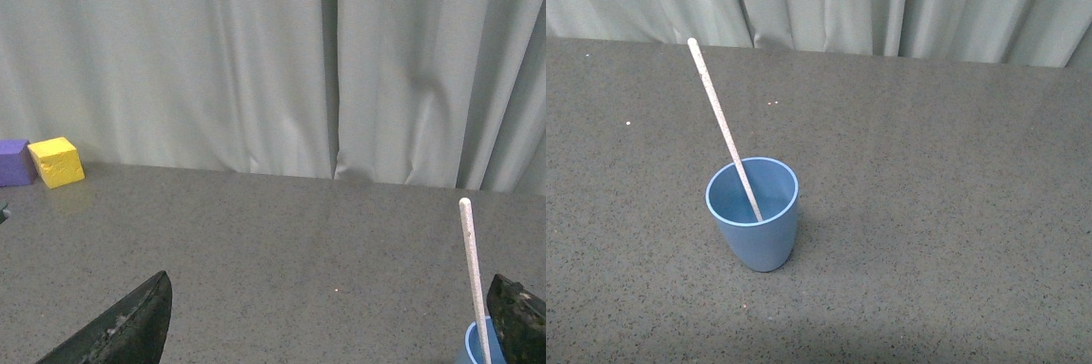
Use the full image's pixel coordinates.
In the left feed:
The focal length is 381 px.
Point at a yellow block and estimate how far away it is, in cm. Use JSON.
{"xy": [58, 162], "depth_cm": 62.9}
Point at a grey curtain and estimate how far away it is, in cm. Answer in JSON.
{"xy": [275, 78], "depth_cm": 61.8}
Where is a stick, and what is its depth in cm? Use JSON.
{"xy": [474, 279], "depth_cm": 27.4}
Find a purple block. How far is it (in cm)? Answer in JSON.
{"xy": [9, 162], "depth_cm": 61.6}
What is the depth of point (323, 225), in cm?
59.0
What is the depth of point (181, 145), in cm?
70.1
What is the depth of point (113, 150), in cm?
71.4
